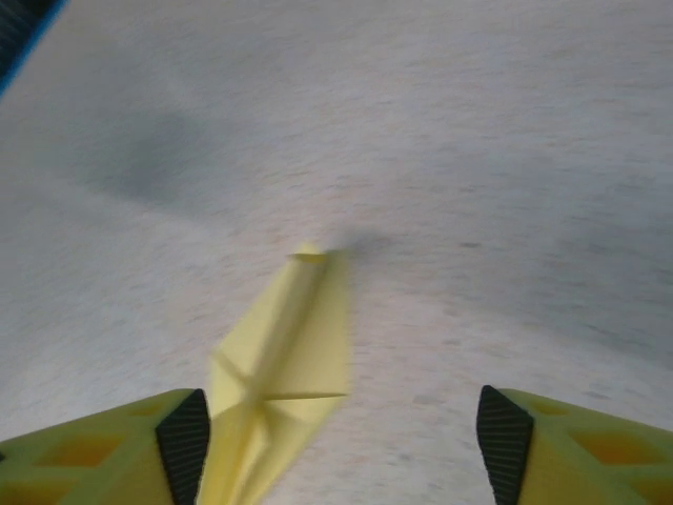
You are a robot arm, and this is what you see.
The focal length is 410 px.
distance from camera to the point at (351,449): 23.5 centimeters
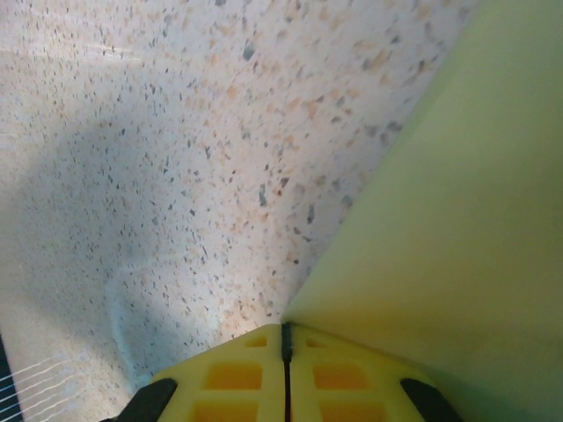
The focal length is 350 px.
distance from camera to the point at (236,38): 8.8 centimeters
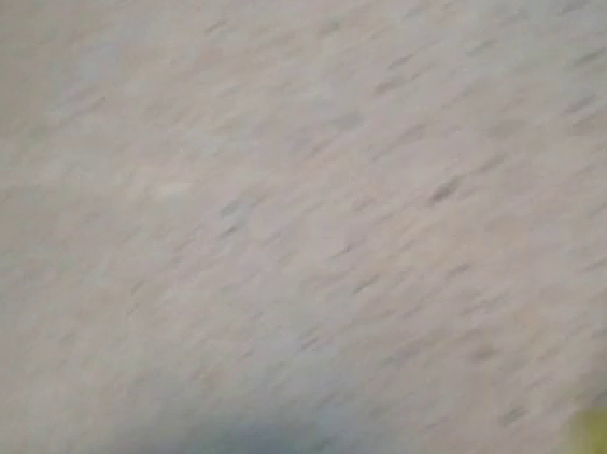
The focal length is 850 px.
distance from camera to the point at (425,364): 22.7 centimeters
